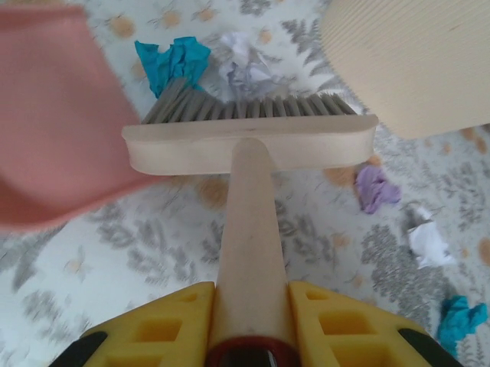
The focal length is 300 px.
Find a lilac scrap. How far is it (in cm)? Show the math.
Pixel: (377, 191)
Endpoints: (366, 166), (382, 202)
Apparent size = √((382 - 366)² + (202 - 166)²) = 39 px
Physical size ≈ 4.2 cm
Distance = focal length · physical size / apparent size = 300 · 4.2 / 39 = 32.3 cm
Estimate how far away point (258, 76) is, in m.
0.291
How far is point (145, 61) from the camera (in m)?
0.234
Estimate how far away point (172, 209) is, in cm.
23.6
